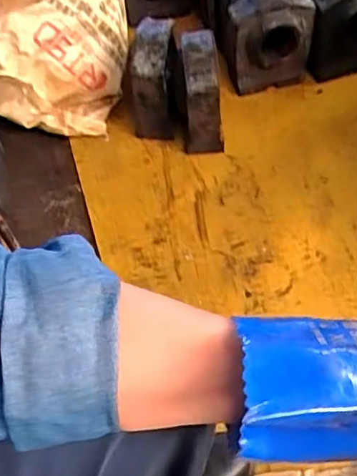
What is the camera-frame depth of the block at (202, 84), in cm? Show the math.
Opposite edges: (198, 29), (205, 153)
Real span across the view ≈ 23.3 cm
Span in the image = √((205 - 198)² + (153 - 29)²) = 124 px
Focal length ≈ 570 px
Depth = focal length · real span / span in the image = 570 · 23.3 / 124 = 107.1 cm
